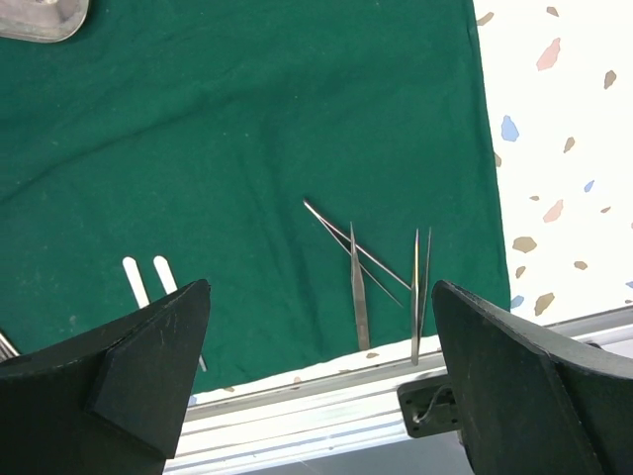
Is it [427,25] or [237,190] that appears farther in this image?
[237,190]

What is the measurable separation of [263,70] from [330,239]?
0.441 ft

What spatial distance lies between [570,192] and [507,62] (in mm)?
115

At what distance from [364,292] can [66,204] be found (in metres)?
0.25

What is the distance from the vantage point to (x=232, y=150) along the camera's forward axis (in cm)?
28.6

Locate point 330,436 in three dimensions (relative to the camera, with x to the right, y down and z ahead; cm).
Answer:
(0.7, 20.7, 41.5)

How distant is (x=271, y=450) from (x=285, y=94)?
365mm

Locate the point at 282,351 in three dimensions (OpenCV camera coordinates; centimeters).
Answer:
(-3.9, 10.1, 36.3)

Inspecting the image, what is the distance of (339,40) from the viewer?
256mm

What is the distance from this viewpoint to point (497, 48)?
0.26m

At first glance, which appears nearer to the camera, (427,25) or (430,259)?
(427,25)

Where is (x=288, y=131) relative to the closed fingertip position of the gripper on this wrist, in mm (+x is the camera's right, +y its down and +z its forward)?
(-25, -99, 131)

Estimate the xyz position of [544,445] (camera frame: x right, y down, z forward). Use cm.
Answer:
(4.3, 4.0, 7.5)

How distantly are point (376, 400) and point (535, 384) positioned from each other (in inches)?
13.53

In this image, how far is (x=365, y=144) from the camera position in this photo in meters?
0.28

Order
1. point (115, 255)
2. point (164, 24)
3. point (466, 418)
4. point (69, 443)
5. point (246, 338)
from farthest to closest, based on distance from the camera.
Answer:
point (246, 338) > point (115, 255) > point (164, 24) > point (466, 418) > point (69, 443)

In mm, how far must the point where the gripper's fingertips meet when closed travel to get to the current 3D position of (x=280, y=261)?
178

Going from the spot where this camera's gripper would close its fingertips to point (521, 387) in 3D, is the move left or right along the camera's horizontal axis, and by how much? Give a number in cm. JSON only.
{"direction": "right", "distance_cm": 4.4}

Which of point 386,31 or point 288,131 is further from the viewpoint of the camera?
point 288,131

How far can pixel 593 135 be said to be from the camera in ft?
0.94

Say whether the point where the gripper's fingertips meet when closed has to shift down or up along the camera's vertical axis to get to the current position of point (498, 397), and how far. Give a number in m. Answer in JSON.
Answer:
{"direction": "down", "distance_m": 0.020}

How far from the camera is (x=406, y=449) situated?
1.395 ft

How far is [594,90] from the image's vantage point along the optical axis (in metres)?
0.27

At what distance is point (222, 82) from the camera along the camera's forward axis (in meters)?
0.27

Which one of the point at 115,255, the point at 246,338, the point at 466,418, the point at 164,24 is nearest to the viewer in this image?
the point at 466,418

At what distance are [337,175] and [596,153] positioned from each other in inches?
7.80

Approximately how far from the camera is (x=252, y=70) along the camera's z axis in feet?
0.86
